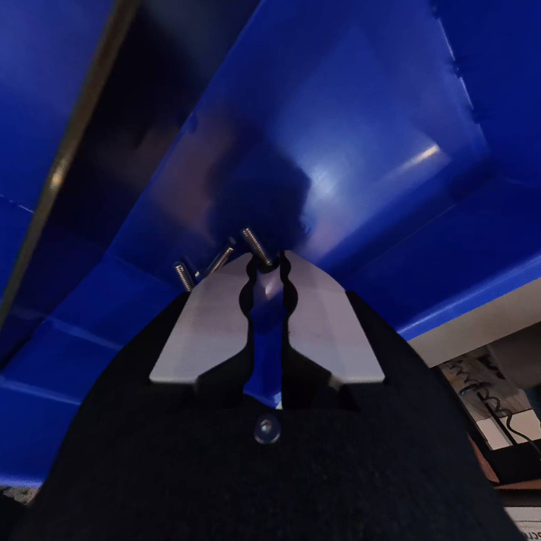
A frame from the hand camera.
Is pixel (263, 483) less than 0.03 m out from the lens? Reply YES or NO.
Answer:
NO
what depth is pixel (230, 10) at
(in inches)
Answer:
I'd say 2.7 in.
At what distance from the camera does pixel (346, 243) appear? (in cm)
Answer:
The camera is 14.3 cm from pixel (346, 243).
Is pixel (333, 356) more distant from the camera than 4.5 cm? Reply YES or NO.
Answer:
YES
